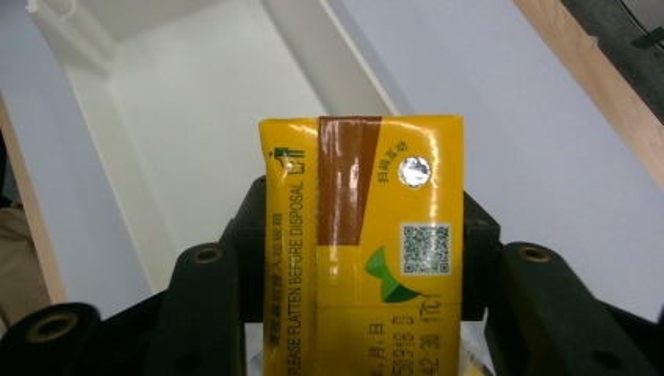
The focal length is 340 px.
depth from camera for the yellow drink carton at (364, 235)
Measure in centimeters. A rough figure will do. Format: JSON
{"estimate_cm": 7}
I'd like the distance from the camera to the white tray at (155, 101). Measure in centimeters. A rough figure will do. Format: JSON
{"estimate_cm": 31}
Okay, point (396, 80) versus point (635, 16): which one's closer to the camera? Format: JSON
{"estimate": "point (396, 80)"}
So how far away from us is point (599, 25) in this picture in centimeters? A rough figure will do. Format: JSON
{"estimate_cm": 129}
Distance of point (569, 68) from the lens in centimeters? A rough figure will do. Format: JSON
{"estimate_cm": 35}
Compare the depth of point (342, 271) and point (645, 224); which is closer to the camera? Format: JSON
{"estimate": "point (342, 271)"}
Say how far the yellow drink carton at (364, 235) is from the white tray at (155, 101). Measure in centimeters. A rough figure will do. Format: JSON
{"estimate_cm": 31}
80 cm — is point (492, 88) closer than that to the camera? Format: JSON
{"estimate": true}
